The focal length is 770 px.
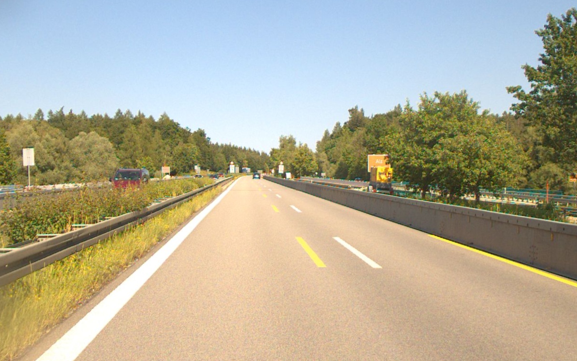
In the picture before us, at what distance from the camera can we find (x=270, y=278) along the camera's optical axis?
11273 mm

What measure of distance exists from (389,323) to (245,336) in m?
1.55

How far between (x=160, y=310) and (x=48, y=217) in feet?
16.5

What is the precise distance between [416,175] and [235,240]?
35796mm

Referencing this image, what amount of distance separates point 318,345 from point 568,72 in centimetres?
2283

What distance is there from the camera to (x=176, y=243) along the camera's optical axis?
53.9 feet

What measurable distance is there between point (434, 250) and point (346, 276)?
4.69m

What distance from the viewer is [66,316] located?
8.09 metres

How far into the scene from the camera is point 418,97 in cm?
4777

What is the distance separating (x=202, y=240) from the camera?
17252 millimetres

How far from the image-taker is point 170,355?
6.50 meters

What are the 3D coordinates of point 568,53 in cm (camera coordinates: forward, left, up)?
(2925, -1047, 453)

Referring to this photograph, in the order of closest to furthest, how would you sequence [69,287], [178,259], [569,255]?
[69,287] → [569,255] → [178,259]

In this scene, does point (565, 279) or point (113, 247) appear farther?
point (113, 247)

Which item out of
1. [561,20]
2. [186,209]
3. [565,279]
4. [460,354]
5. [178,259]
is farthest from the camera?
[561,20]

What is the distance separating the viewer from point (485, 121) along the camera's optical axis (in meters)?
44.9

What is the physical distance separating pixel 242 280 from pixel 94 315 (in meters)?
3.08

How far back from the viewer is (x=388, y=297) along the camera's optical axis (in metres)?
9.59

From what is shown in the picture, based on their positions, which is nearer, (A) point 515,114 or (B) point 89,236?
(B) point 89,236

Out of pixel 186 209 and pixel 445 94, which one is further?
pixel 445 94

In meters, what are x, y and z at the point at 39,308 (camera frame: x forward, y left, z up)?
(7.23, 2.35, -1.15)

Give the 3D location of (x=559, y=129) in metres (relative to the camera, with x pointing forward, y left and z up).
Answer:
(32.30, -11.17, 2.03)

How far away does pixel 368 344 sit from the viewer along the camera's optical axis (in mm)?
6984
